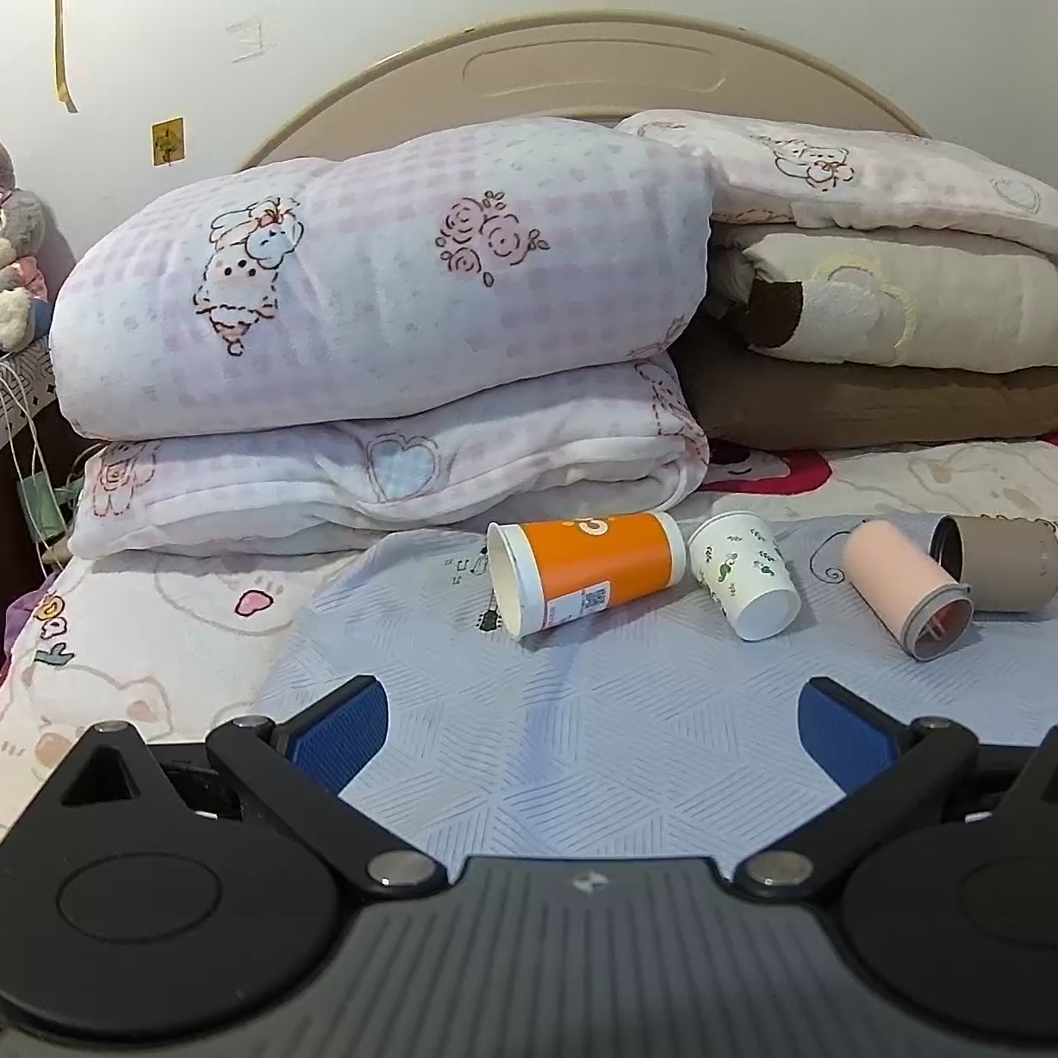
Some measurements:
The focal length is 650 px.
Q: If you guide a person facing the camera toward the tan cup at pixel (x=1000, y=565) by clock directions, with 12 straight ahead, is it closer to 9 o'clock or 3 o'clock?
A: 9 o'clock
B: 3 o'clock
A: A: 9 o'clock
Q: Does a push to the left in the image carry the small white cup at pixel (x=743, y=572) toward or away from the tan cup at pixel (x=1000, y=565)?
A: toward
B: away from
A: B: away from
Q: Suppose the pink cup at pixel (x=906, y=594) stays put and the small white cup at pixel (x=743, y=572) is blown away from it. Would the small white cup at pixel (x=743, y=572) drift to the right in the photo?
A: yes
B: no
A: B: no
